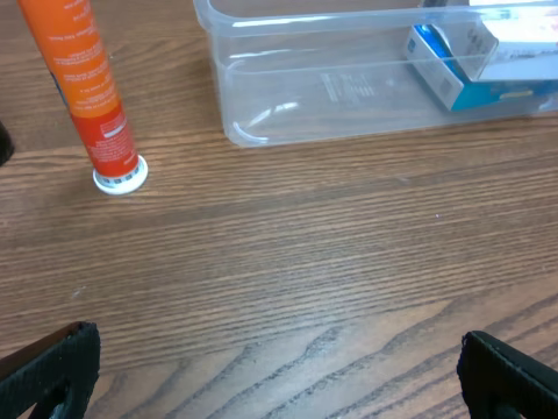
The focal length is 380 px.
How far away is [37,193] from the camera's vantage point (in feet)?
0.783

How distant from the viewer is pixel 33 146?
26.2cm

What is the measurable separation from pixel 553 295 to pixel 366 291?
11.1 cm

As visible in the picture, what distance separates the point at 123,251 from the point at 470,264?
0.675 feet

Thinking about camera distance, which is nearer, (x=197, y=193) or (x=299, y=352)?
(x=299, y=352)

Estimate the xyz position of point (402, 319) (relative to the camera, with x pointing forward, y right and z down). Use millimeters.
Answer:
(205, 67, 60)

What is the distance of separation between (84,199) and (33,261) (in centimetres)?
4.7

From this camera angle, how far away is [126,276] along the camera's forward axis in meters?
0.210

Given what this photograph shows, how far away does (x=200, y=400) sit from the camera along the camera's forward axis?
0.580 ft

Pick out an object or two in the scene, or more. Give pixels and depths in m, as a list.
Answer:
- white cap [121,182]: 0.236 m

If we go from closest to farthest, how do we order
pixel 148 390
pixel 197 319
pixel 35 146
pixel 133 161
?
pixel 148 390 → pixel 197 319 → pixel 133 161 → pixel 35 146

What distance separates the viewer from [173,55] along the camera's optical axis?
0.331m

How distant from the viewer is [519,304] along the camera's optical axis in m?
0.214

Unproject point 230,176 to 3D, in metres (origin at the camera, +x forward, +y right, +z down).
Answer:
(0.256, -0.033, -0.022)

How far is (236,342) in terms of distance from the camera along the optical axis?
0.634 feet

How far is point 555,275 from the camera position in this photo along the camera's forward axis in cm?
22.5

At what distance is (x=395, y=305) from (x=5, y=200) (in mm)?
245

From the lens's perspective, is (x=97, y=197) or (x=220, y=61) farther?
(x=97, y=197)
